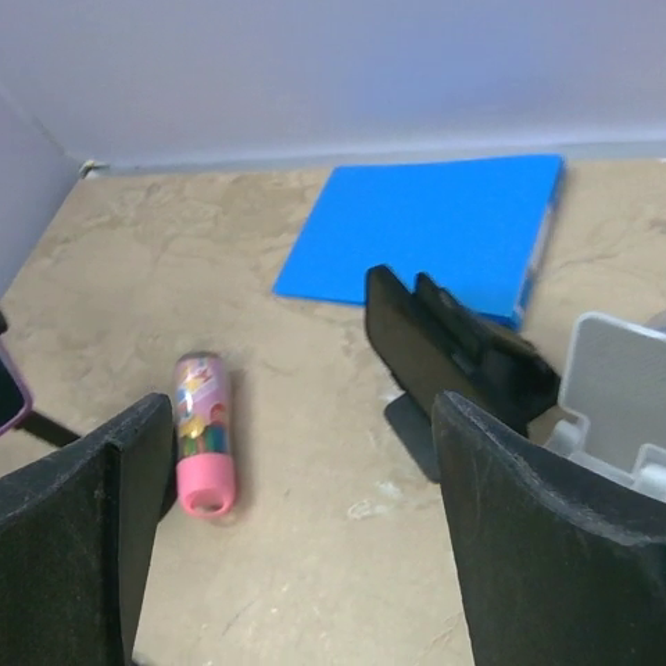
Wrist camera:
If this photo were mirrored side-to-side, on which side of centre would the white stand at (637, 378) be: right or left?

left

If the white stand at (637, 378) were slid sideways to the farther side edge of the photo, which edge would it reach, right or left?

left

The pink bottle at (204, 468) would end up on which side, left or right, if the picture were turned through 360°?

left

